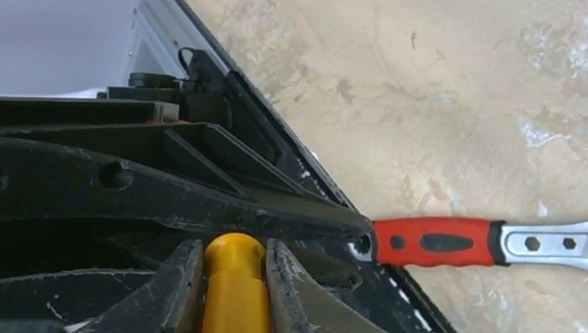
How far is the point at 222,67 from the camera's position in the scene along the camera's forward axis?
0.57 m

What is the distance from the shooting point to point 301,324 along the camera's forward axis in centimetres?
8.5

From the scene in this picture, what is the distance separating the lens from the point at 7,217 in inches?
5.14

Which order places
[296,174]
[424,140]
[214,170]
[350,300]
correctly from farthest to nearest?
[296,174]
[350,300]
[424,140]
[214,170]

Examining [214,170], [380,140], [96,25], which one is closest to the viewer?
[214,170]

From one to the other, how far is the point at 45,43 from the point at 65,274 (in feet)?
2.20

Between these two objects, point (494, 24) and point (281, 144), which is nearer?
point (494, 24)

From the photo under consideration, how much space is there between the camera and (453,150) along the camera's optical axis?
0.37 m

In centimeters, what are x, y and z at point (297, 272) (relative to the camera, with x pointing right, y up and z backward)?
(0.0, -2.4, -11.4)

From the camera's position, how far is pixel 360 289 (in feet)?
1.46

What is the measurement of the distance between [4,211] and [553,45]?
309 mm

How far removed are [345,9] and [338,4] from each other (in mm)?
11

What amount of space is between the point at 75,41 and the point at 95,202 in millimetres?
676

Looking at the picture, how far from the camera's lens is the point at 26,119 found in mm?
160

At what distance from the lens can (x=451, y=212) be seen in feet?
1.23

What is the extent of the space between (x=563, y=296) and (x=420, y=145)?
13.4cm

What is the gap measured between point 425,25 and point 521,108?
0.312ft

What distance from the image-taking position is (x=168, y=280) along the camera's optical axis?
0.10 metres

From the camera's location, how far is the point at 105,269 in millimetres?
150

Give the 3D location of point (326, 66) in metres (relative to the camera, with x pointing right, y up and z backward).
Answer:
(0.028, 0.090, -0.459)

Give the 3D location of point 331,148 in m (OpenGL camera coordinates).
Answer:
(0.032, 0.016, -0.460)

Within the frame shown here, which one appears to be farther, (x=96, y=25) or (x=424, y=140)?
(x=96, y=25)

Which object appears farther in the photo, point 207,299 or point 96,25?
point 96,25
